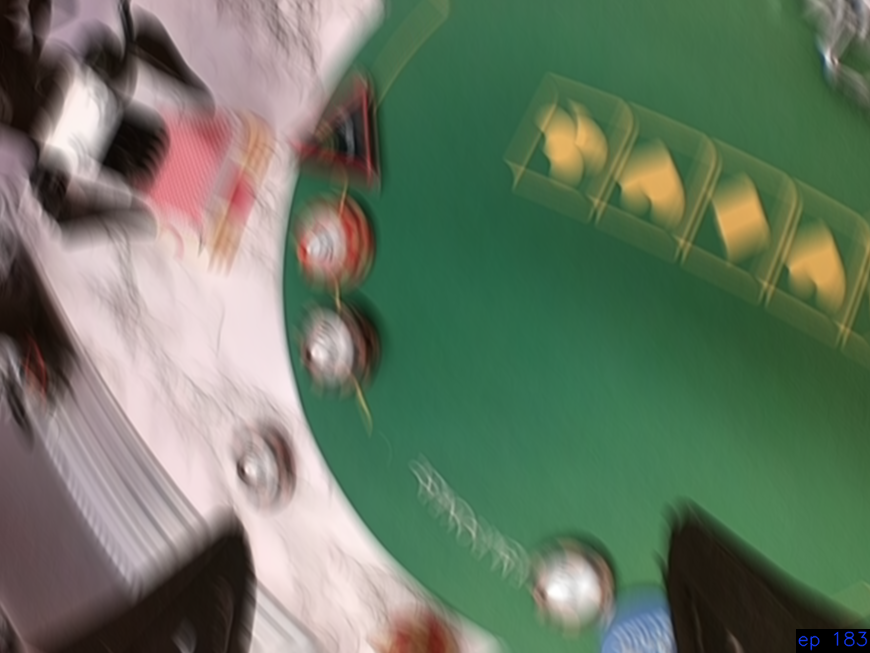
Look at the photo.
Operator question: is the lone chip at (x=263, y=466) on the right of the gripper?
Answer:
No.
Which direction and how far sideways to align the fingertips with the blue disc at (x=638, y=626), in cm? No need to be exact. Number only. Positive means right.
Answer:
+9
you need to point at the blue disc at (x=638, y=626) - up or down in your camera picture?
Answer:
down
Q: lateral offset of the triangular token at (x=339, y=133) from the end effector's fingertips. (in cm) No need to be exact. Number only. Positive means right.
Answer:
-7
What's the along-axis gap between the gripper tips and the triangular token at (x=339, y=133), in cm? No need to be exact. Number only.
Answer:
23
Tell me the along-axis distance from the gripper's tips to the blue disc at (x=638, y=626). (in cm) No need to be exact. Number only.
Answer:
5
